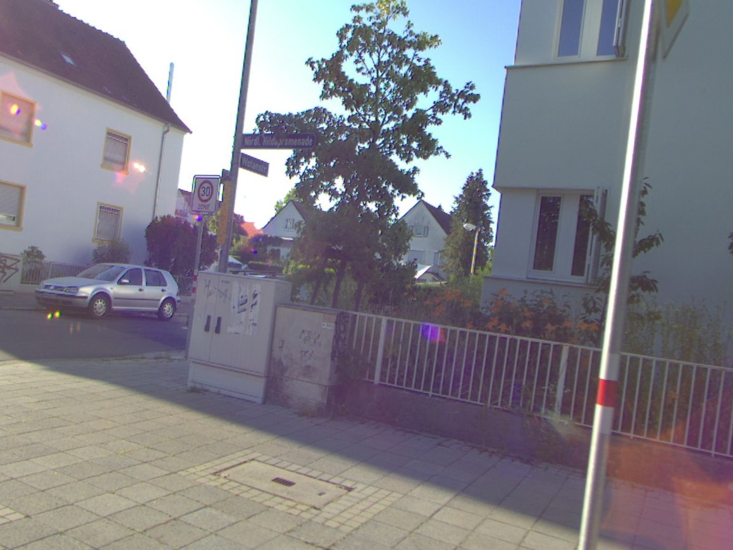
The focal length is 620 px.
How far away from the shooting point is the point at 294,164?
839 centimetres

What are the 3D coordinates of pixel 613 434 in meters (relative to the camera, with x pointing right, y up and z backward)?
(2.23, -1.40, -5.86)

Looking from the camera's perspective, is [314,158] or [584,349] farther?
[314,158]

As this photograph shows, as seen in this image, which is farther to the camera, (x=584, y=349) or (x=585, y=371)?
(x=584, y=349)

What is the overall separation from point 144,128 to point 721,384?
24494 millimetres

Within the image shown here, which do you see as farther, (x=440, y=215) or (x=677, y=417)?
(x=440, y=215)

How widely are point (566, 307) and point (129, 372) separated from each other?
5711 mm

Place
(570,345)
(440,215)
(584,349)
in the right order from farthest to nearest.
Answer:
(440,215), (584,349), (570,345)

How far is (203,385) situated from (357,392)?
1.93 metres

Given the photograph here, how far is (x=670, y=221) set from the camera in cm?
815

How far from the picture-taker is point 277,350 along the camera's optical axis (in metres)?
7.03

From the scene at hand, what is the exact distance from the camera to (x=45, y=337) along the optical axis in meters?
11.1

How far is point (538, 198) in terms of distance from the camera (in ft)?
29.8

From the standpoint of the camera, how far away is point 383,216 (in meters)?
7.83

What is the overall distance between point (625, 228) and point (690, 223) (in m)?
0.73

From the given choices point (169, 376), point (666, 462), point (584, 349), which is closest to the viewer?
point (666, 462)

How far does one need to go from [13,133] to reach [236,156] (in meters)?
16.9

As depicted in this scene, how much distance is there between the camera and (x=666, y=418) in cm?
599

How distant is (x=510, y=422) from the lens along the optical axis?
20.4 feet

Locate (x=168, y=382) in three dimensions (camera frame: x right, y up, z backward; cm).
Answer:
(-253, -132, -776)

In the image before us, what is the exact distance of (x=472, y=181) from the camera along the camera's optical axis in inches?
2544

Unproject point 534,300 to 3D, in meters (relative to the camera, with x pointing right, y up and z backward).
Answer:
(2.29, -0.34, -8.84)

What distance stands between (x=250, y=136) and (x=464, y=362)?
13.0ft
